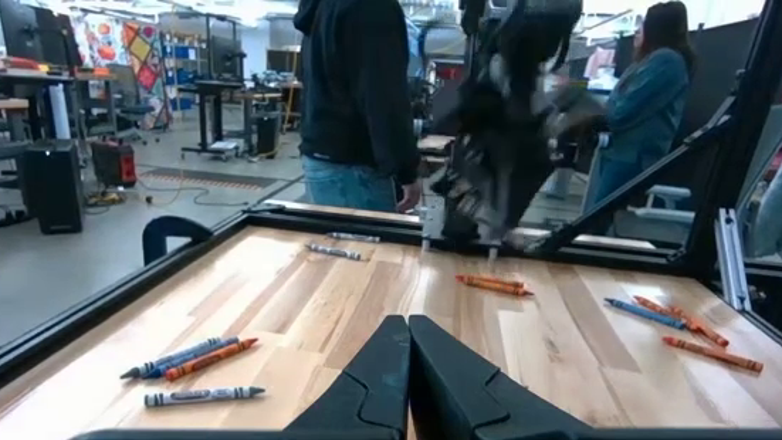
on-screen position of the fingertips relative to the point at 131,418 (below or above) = Above.
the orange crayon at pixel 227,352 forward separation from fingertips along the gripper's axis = 27.7 cm.
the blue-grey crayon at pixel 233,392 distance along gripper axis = 21.8 cm.
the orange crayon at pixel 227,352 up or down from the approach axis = Down.
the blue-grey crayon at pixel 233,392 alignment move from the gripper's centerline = Left: 12.1 cm, then down: 17.5 cm.
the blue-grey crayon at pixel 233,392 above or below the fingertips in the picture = Below.
